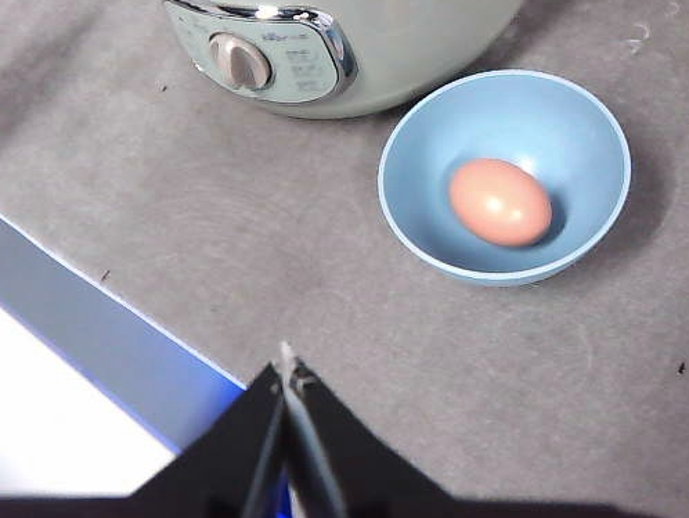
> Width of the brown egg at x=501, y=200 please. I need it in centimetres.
It's about 5.7 cm across.
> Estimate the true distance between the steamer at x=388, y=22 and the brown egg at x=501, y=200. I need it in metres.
Close to 0.111 m.
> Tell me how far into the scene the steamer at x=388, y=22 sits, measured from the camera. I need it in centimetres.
Depth: 33.0 cm.
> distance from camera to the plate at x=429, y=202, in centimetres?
Estimated at 36.3 cm.
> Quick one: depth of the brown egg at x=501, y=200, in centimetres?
Looks like 33.2 cm.
